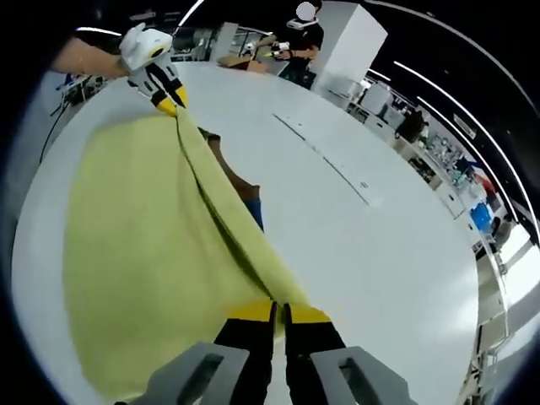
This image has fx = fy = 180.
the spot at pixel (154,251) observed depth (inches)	4.3
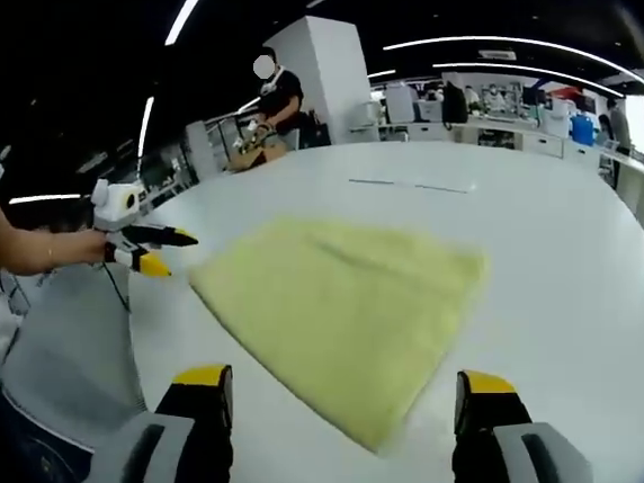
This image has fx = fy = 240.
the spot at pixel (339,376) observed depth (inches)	6.1
